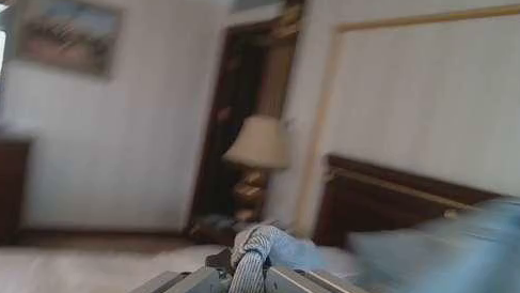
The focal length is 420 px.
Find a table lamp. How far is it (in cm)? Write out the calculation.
Location: (258, 149)
Edges: (235, 198), (277, 120)
Size in pixels = √((277 - 235)² + (198 - 120)²) = 89 px
Actual size ≈ 61.6 cm
Depth = focal length · actual size / size in pixels = 420 · 61.6 / 89 = 290.7 cm
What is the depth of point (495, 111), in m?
1.817
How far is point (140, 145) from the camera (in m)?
3.840
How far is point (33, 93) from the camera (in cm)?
333.1
